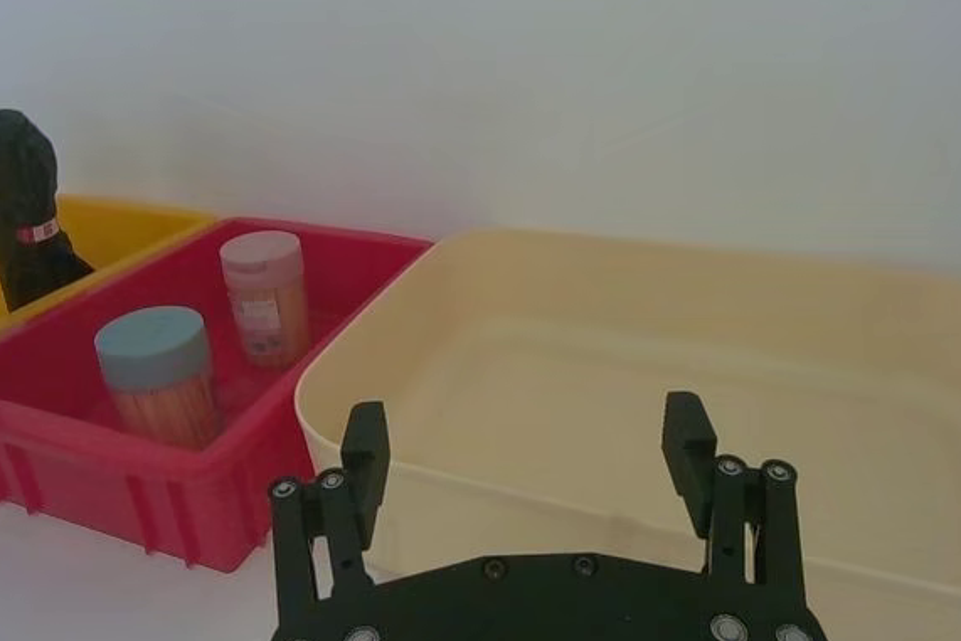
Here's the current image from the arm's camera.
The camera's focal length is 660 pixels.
I'm about to grab the pink-lidded jar at x=263, y=264. How wide is it (inches)? Number only.
Answer:
1.8
what length is the pink-lidded jar at x=263, y=264
(in inches) Number only.
Answer:
3.5
